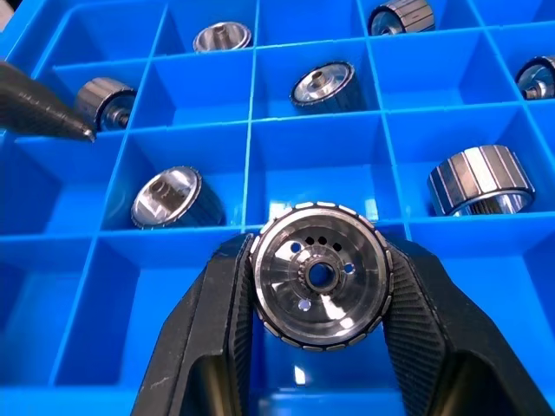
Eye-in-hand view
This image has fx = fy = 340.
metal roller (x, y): 319,275
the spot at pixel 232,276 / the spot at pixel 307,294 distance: 2.2 cm
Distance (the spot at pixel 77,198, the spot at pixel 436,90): 18.4 cm
